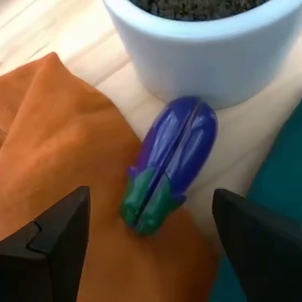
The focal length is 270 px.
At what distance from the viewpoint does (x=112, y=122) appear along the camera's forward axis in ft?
0.498

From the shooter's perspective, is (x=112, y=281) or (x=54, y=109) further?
(x=54, y=109)

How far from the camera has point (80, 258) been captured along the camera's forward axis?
8.8 centimetres

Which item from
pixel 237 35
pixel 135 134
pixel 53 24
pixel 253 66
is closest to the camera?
pixel 237 35

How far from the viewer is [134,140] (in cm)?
15.4

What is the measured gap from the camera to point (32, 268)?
0.050m

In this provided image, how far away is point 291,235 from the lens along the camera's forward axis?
0.072 meters

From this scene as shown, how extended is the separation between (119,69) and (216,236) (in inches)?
4.76

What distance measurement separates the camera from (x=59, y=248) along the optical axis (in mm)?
66

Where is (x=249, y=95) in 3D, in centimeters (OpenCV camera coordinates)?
(5.6, -3.1, 16.2)

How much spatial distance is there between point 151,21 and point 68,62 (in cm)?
10.7

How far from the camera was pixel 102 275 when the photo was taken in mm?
116

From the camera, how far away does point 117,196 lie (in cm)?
13.4

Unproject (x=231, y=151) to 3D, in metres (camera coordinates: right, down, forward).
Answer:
(0.045, 0.000, 0.160)

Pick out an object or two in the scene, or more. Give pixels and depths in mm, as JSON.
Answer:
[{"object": "white plant pot", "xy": [210, 50], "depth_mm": 108}, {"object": "orange cloth", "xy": [67, 142], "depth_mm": 131}]

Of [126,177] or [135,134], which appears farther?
[135,134]

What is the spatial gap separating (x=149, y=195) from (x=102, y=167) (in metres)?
0.031

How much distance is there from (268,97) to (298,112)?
26mm
